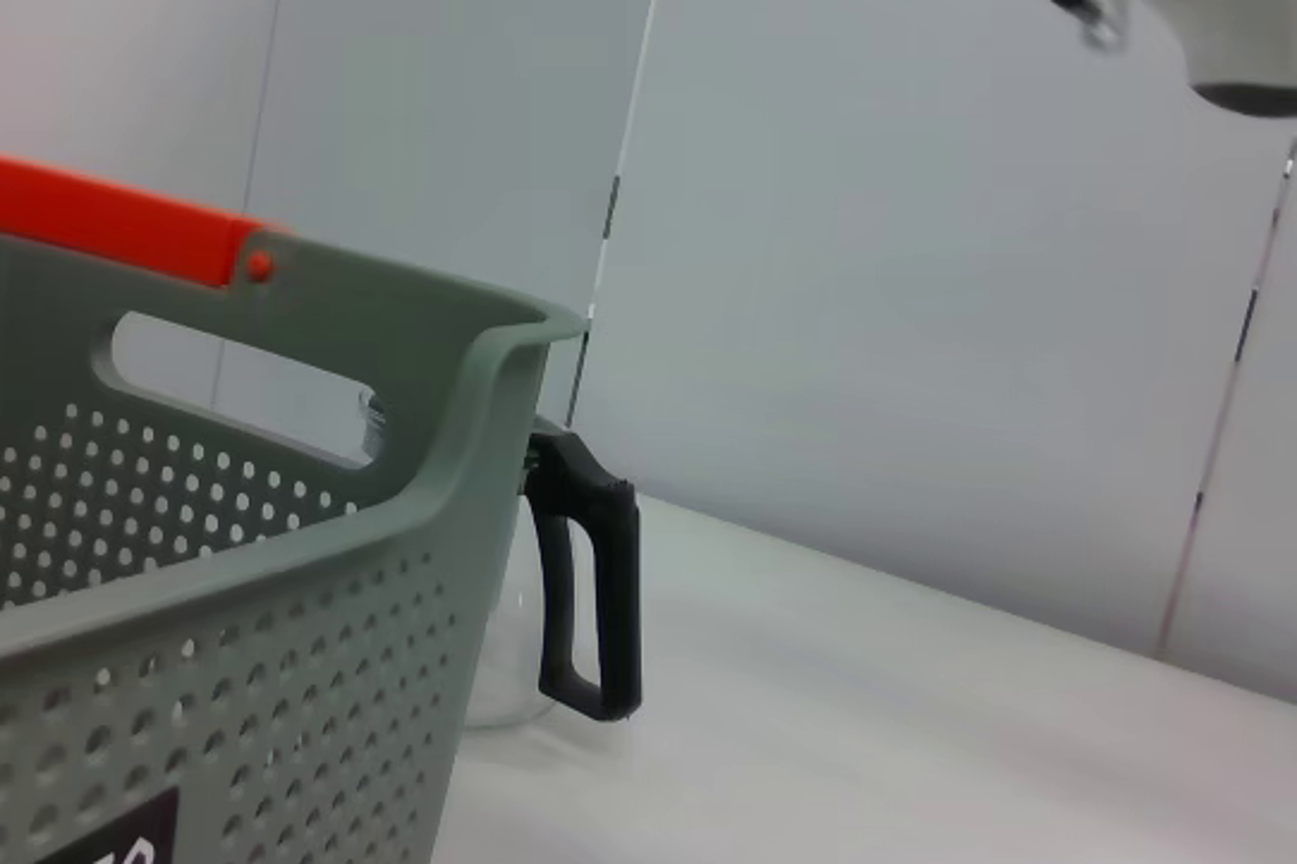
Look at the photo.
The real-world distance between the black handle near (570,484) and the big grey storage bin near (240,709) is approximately 29 centimeters.
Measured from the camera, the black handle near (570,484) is 55 centimeters away.
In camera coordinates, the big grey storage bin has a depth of 27 centimeters.
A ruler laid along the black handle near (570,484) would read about 11 centimeters.
